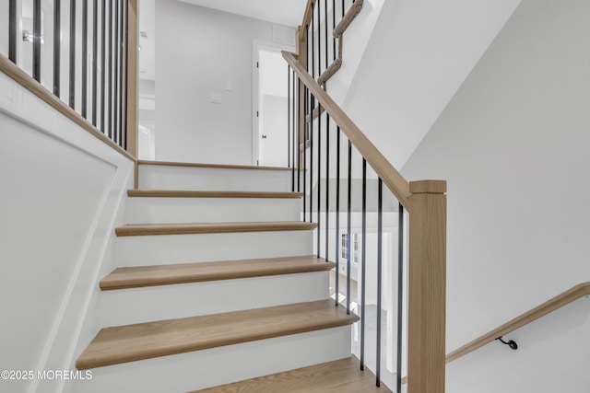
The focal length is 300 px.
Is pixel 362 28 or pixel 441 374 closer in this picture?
pixel 441 374

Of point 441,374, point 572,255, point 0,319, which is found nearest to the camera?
point 0,319

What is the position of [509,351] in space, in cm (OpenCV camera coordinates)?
(143, 103, 202)

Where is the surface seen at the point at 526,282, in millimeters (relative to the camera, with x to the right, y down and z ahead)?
(1496, 553, 1956)

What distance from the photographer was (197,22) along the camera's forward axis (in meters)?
3.67

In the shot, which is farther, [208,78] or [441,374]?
[208,78]

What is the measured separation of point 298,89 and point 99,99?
137 centimetres

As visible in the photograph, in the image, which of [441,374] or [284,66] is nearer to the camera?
[441,374]

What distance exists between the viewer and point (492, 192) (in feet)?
7.23

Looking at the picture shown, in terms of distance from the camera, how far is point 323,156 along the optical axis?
2404mm

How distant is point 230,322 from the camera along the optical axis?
1278 mm

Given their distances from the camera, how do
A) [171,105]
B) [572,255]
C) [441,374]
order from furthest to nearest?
[171,105]
[572,255]
[441,374]

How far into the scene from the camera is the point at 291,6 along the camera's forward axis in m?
3.73

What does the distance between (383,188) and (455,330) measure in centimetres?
144

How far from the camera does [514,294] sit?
80.6 inches

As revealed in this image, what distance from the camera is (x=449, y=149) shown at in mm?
2463

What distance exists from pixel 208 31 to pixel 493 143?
11.0 ft

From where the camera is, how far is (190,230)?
1512 millimetres

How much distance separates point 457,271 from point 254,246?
1.88 metres

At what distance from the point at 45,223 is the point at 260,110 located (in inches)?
132

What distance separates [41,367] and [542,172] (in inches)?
97.1

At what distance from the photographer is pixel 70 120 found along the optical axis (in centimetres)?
100

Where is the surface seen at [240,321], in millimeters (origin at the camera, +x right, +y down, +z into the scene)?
(-233, 532, 1287)
